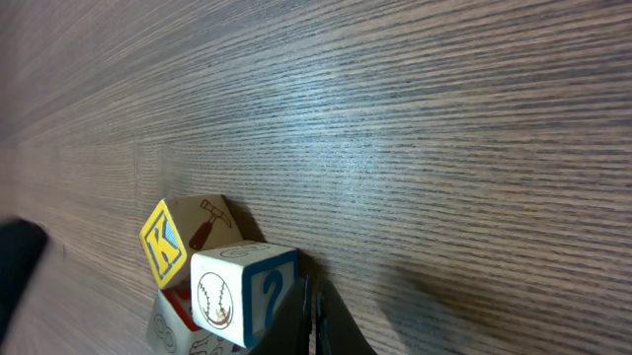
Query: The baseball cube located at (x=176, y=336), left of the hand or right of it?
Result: Left.
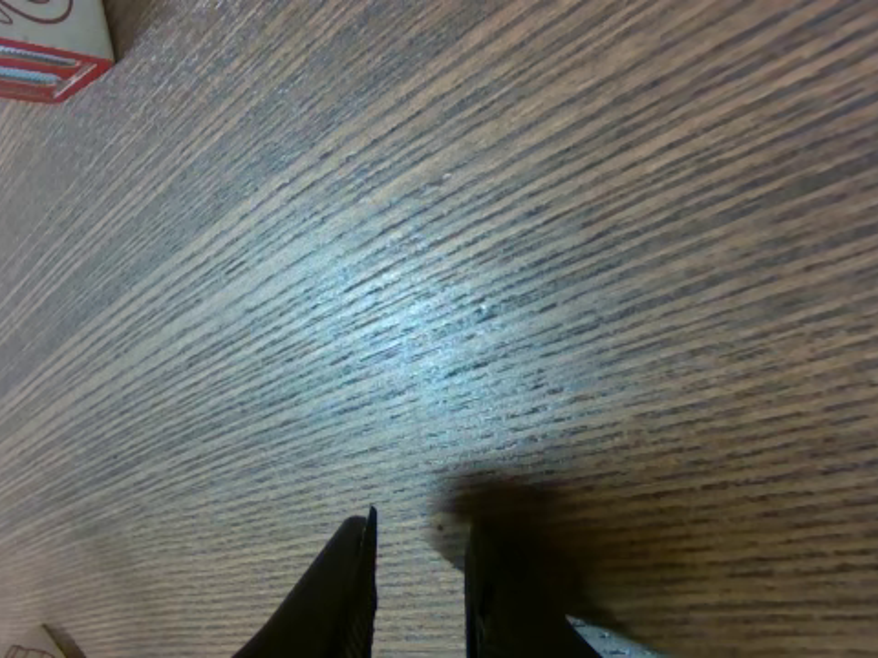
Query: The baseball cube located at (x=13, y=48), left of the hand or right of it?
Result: Left.
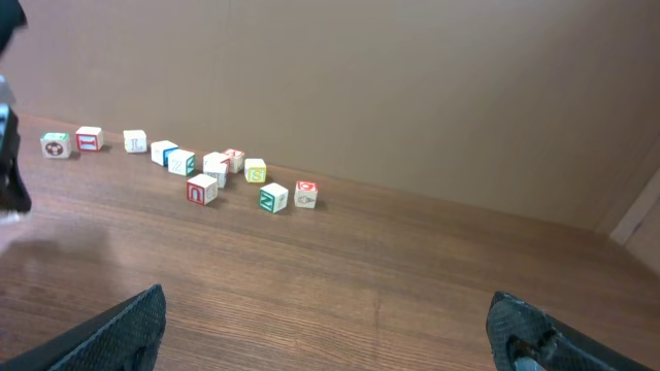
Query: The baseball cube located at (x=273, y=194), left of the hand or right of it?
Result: Left.
